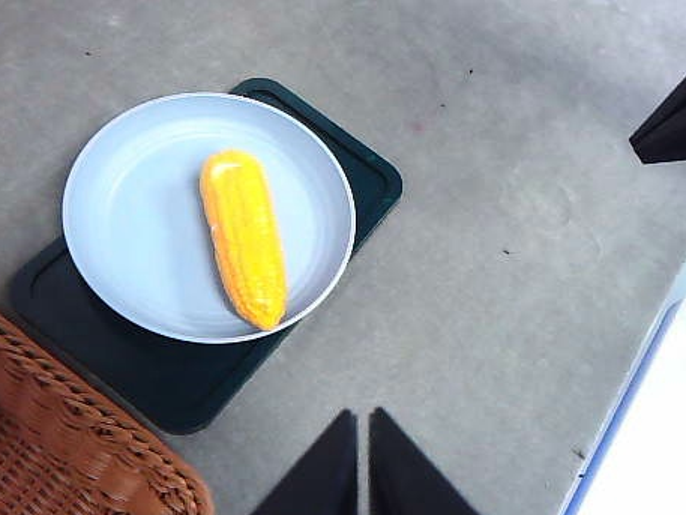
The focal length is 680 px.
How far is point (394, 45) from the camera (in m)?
0.638
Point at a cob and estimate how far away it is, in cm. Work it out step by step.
Position in the image: (243, 237)
Opposite edges: (225, 150), (267, 331)
Apparent size = sqrt((267 - 225)^2 + (331 - 150)^2) = 186 px
Physical size: about 13.8 cm
Depth = focal length * physical size / apparent size = 680 * 13.8 / 186 = 50.5 cm
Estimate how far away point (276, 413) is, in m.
0.461
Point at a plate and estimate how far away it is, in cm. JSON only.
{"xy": [135, 224], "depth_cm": 49.8}
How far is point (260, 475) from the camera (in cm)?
44.0
